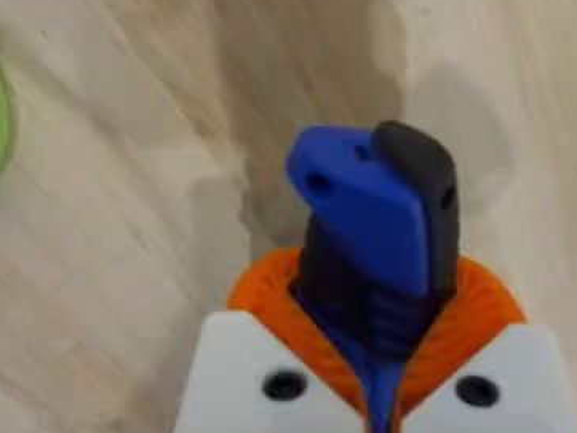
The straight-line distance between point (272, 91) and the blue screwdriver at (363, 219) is 9.4 centimeters.
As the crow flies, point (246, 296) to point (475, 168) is 14.2 centimeters.
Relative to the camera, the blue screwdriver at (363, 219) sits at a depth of 15.3 centimeters.
